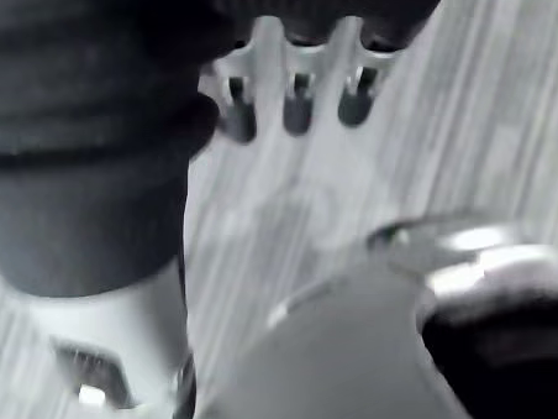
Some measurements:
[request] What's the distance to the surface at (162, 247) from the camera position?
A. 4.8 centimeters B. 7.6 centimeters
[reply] B
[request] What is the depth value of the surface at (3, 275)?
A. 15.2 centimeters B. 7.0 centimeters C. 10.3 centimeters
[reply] B
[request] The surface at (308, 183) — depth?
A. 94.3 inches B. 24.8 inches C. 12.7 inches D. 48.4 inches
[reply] B
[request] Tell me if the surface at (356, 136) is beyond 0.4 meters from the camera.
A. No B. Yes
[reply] B
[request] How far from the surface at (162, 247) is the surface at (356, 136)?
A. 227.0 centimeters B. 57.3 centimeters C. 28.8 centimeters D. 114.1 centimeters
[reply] B
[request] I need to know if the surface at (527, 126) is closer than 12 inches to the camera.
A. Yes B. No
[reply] B
